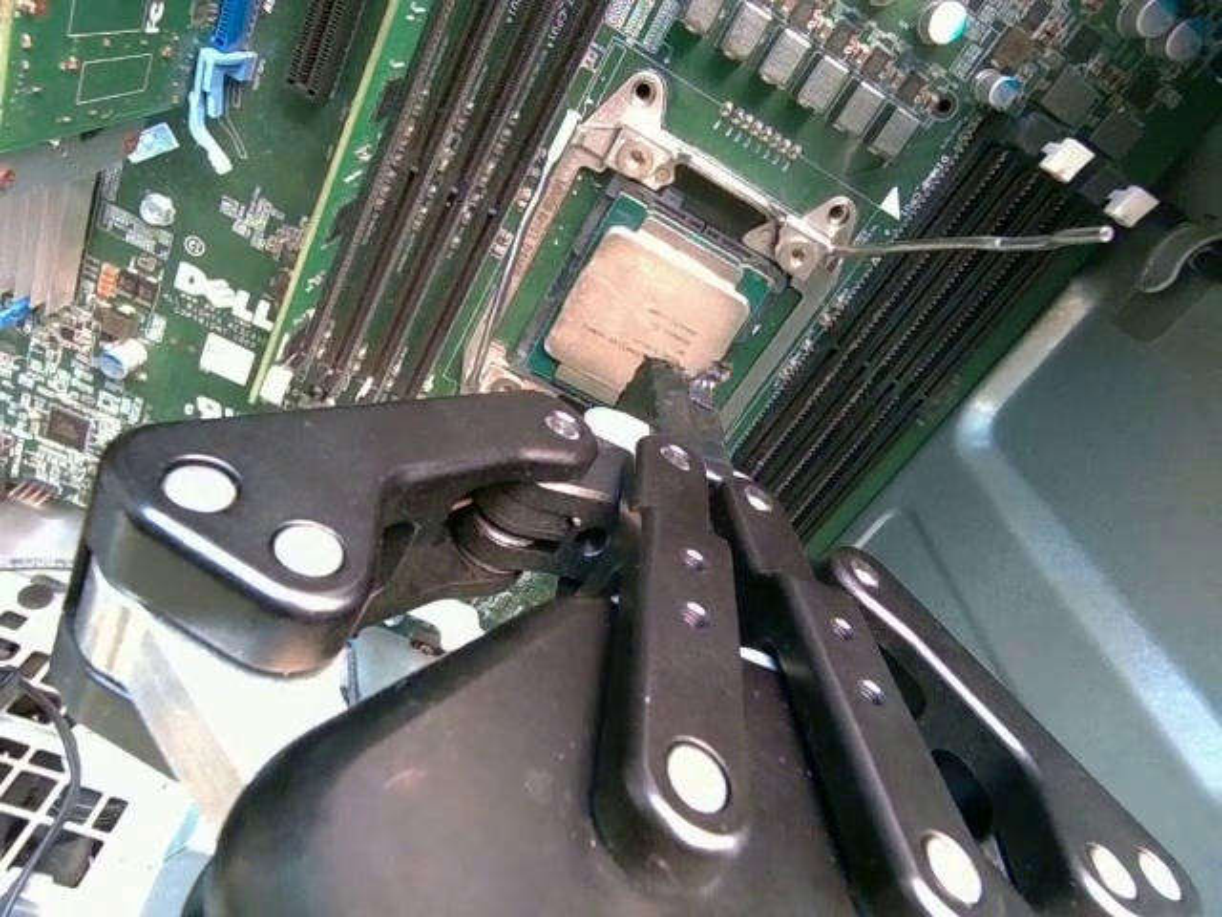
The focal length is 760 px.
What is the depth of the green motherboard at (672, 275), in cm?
19.9
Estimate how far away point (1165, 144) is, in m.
0.18
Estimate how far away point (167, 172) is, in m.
0.18
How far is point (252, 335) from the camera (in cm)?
20.6
